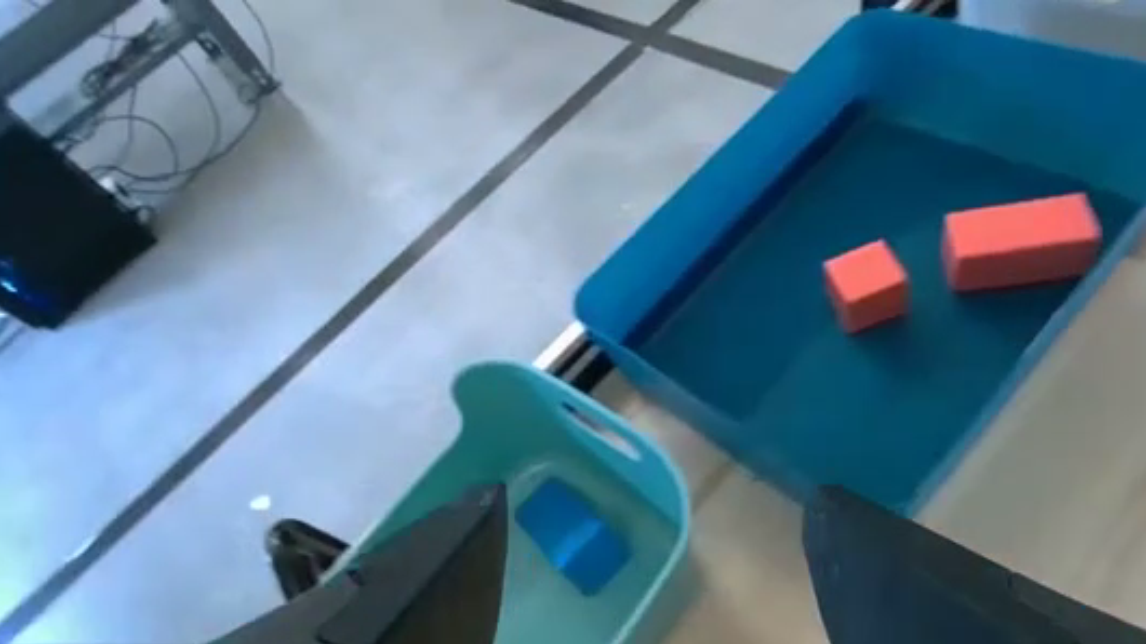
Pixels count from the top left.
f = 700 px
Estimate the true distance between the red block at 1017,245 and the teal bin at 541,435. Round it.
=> 10 in
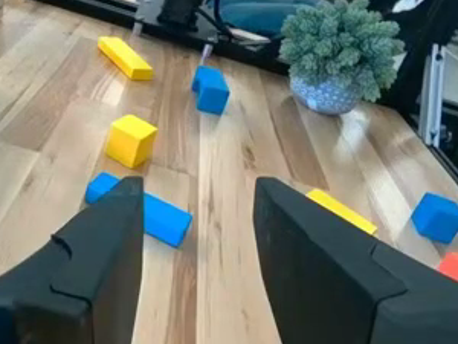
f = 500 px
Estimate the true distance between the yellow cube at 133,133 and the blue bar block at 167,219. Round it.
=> 4 in
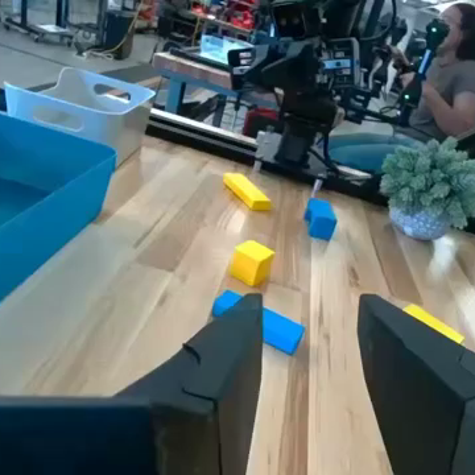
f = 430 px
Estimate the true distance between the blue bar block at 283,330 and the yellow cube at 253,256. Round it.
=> 4 in
